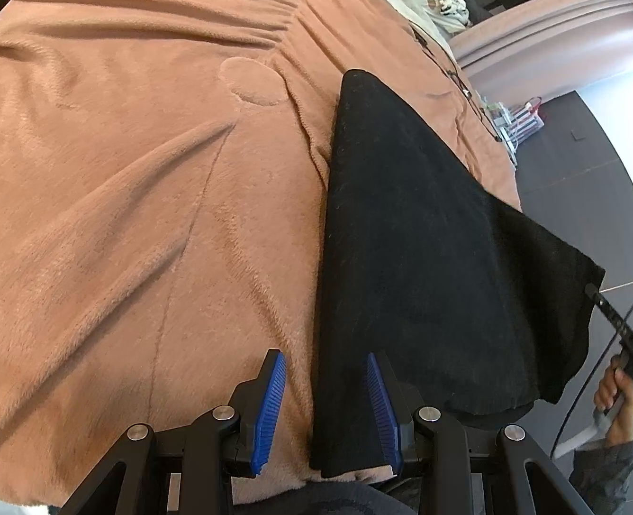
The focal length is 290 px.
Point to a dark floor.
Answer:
[605, 180]

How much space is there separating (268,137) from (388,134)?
0.297 ft

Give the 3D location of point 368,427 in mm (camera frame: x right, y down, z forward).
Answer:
(25, 82, 123)

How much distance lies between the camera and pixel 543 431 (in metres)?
0.93

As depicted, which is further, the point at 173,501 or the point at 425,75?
the point at 425,75

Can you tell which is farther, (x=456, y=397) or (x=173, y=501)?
(x=456, y=397)

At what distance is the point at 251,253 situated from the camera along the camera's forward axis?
5.51 inches

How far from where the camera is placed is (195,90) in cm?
14.3

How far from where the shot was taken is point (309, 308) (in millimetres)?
152

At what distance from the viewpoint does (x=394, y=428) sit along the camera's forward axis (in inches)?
2.59

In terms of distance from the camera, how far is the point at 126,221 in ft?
0.34

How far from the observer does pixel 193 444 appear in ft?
0.19

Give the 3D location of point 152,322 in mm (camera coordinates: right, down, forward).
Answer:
(-66, 25, 102)

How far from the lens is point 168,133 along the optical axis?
0.12 m

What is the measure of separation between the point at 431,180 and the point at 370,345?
0.14 m

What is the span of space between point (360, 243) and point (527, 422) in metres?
1.58

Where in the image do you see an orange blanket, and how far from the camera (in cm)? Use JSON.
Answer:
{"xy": [131, 190], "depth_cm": 10.3}

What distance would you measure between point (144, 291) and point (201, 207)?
0.05 metres

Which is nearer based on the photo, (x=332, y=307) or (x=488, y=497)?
(x=488, y=497)
